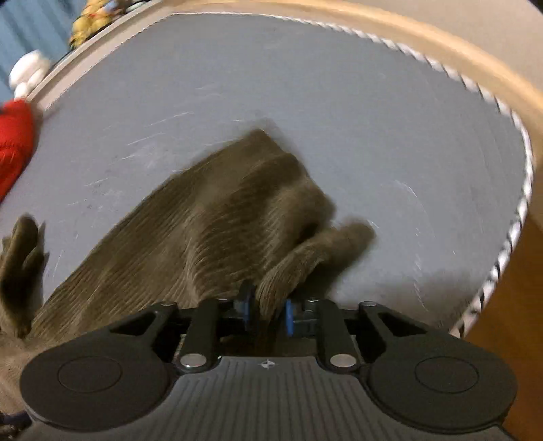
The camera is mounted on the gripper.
Q1. At what distance from the camera does the point at (265, 134) appear?
A1. 266 millimetres

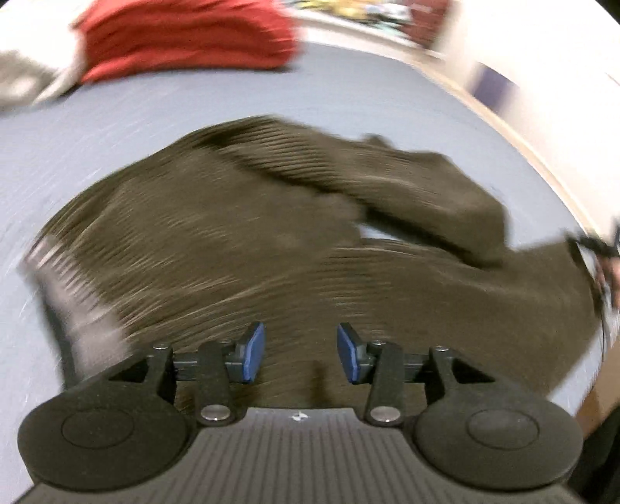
Q2. At what distance from the camera does the point at (281, 397) appear?
A2. 191 millimetres

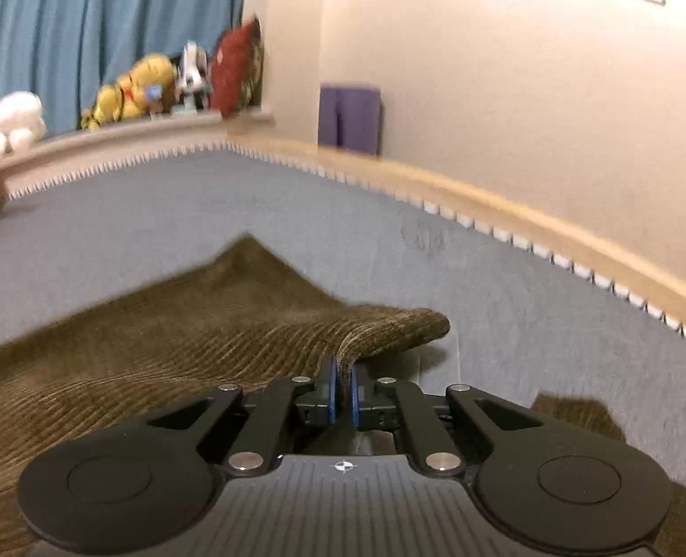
Q3. At what distance from the camera does the point at (187, 22) appear?
A3. 1317 millimetres

